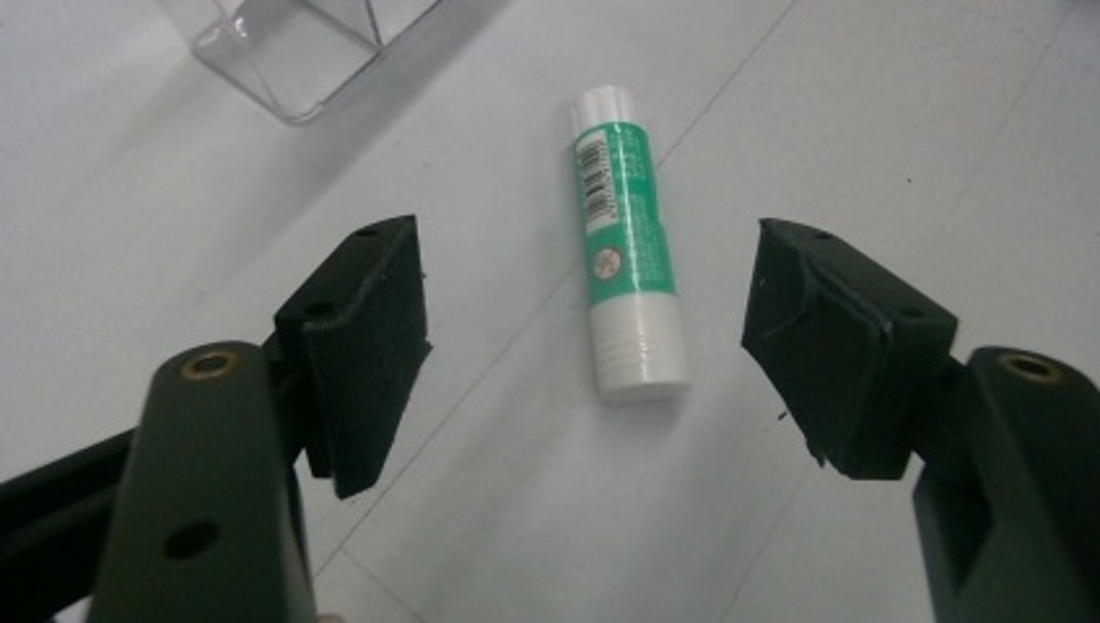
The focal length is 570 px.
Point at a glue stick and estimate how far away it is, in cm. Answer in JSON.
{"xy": [639, 354], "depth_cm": 14.9}
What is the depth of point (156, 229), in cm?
18.0
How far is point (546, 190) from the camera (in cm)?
19.0
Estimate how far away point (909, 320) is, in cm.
7.5
